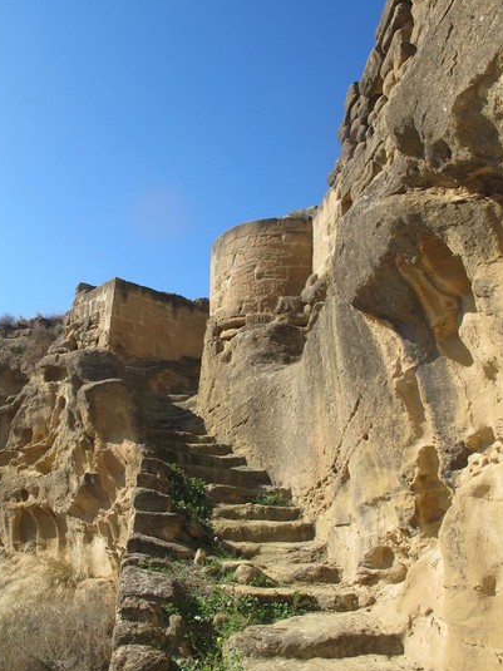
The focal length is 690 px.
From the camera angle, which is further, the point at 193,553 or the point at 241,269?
the point at 241,269

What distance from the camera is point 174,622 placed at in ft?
14.1

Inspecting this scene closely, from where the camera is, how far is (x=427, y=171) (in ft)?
12.8

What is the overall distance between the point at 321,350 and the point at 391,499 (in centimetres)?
194

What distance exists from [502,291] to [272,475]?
439 centimetres

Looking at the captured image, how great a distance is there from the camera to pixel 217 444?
26.8 feet

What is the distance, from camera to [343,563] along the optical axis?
17.5 ft

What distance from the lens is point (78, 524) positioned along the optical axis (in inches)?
302

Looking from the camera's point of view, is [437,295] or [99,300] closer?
[437,295]

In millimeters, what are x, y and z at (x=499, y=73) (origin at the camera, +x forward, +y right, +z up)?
(3052, 1099, 1160)

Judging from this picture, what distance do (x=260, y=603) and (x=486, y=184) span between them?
10.1 ft

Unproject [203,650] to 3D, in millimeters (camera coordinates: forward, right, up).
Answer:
(4244, -296, -1956)

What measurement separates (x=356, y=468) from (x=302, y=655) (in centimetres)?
149

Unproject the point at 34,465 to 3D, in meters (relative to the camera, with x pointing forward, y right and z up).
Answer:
(9.15, -2.90, -1.75)

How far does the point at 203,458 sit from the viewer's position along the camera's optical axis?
7.57m

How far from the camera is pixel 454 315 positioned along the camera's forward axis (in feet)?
13.1

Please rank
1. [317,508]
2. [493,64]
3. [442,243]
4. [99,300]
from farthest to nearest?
1. [99,300]
2. [317,508]
3. [442,243]
4. [493,64]

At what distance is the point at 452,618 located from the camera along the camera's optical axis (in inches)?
144

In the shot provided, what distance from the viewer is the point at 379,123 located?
6.76 m

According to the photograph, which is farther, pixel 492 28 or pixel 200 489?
pixel 200 489

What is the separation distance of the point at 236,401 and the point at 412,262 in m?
4.74

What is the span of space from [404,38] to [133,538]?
5.20 metres

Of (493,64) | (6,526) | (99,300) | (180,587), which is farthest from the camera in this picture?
(99,300)
